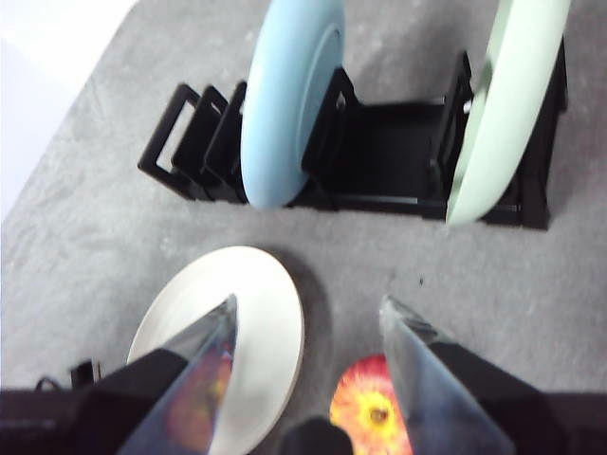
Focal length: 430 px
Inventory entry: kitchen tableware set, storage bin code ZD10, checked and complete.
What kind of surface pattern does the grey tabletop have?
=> Mottled, cloudy grey
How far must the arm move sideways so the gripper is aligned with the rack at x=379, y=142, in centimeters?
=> 6.8 to the right
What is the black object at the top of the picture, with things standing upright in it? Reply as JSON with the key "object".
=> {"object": "dish rack"}
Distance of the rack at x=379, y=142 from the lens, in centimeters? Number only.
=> 42.0
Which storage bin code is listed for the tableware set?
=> The tableware set is listed under storage bin code ZD10.
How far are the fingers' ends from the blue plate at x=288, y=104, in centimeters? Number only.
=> 18.5
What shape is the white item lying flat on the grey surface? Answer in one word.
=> Round
